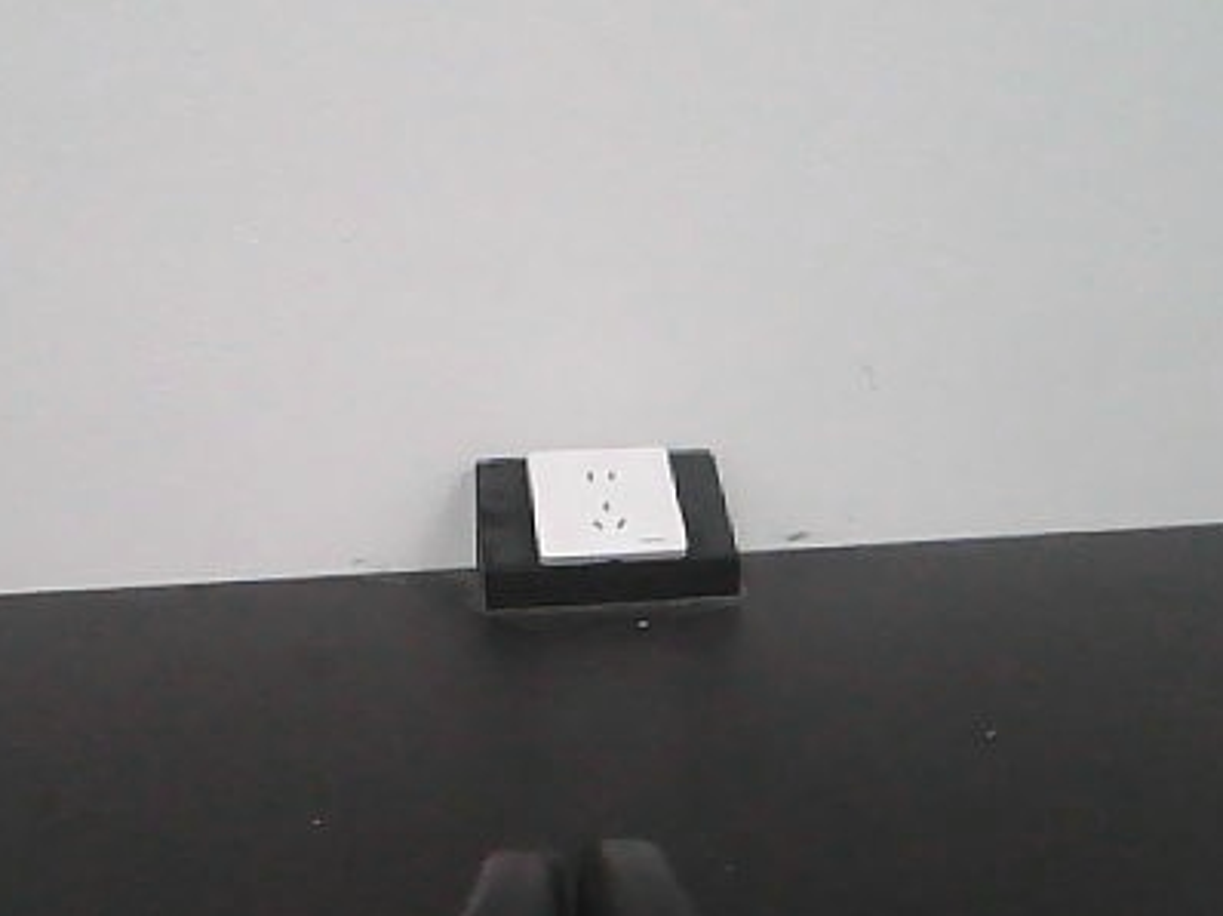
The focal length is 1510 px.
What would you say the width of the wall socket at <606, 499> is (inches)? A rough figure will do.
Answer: My estimate is 3 in.
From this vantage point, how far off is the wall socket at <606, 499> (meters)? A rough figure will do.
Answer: Roughly 0.88 m from the viewpoint.
